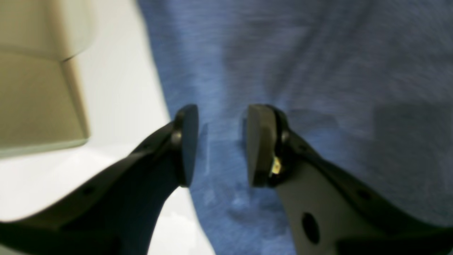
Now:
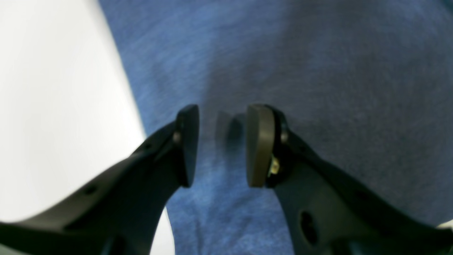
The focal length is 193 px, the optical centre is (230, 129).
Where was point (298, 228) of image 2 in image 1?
on the gripper
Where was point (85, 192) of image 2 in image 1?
on the gripper
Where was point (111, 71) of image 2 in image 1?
out of view
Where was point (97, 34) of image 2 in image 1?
out of view
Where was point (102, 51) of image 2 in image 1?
out of view
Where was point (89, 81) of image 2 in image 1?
out of view
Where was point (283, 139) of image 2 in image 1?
on the gripper
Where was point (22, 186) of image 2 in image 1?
out of view
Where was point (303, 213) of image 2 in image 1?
on the gripper
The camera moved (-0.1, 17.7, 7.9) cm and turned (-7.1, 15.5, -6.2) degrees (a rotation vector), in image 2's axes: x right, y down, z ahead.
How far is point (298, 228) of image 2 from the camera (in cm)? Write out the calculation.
Same point in image 1: it moves with the camera, so can't triangulate
Depth ≈ 8.0 cm
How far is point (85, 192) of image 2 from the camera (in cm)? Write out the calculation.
Same point in image 1: it moves with the camera, so can't triangulate
Depth ≈ 5.8 cm
